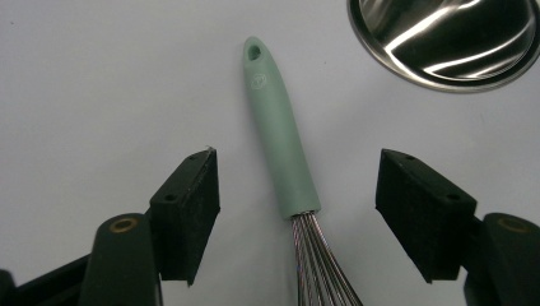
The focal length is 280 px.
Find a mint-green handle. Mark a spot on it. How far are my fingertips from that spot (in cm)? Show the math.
Where the fingertips would meet: at (293, 171), depth ~ 11.4 cm
Mint-green handle: at (266, 92), depth ~ 16.6 cm
Forward = object depth - fingertip depth = 16.6 - 11.4 = 5.2 cm
Right of the fingertips ~ -1.2 cm
Down from the fingertips ~ -4.4 cm
Distance = sqrt(forward**2 + right**2 + down**2) = sqrt(5.2**2 + (-1.2)**2 + (-4.4)**2) = 6.9 cm
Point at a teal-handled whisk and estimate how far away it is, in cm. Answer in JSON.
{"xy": [325, 290], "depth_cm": 13.2}
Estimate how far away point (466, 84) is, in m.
0.19
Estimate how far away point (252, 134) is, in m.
0.18
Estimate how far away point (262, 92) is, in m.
0.17
